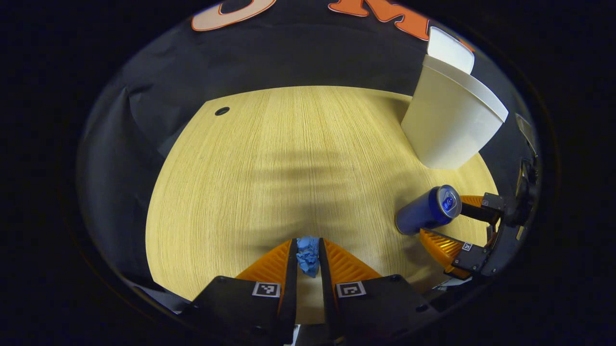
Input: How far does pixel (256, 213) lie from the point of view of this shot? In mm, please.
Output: 221
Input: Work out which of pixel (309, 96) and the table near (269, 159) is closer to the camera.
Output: table near (269, 159)
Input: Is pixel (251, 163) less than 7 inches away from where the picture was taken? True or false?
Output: False.
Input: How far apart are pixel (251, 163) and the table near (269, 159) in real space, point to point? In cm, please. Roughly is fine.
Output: 3
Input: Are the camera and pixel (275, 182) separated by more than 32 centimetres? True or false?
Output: False.
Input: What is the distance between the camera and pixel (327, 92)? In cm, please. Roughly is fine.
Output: 45
